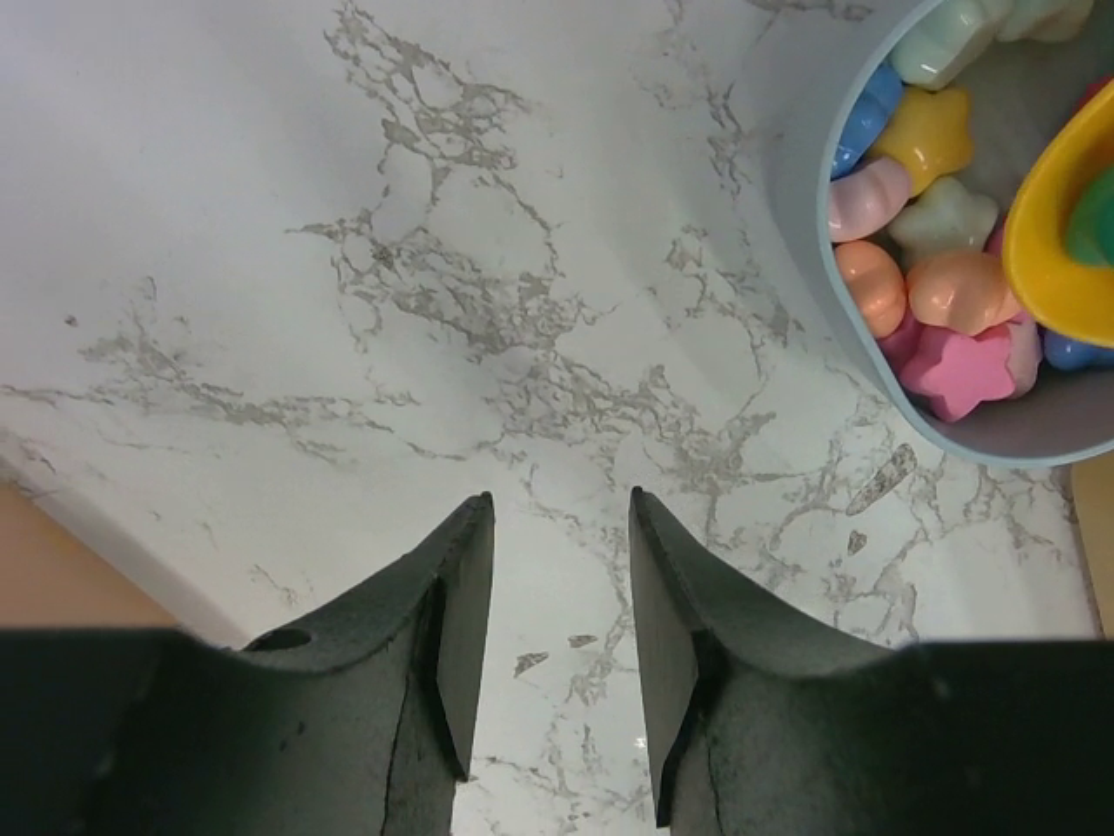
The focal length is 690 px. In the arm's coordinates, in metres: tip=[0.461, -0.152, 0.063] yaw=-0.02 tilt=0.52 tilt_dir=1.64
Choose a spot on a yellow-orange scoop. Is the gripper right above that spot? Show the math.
Yellow-orange scoop: pixel (1066, 295)
Spot straight below the gripper: (570, 425)
Gap right in the picture ≈ 0.097 m
Gap up in the picture ≈ 0.046 m
Picture right, in the arm's axes = (cos(yaw), sin(yaw)) = (cos(-0.02), sin(-0.02)) = (1.000, -0.020)
Picture up, in the arm's axes = (-sin(yaw), cos(yaw)) = (0.020, 1.000)
Move = gap right * picture right + gap up * picture up = 0.097 * (1.000, -0.020) + 0.046 * (0.020, 1.000) = (0.098, 0.044) m
New position = tip + move = (0.461, -0.152) + (0.098, 0.044) = (0.559, -0.108) m
Distance to move = sqrt(0.098^2 + 0.044^2) = 0.107 m
Lined up (within 0.02 m)? 0.107 >= 0.02, so no
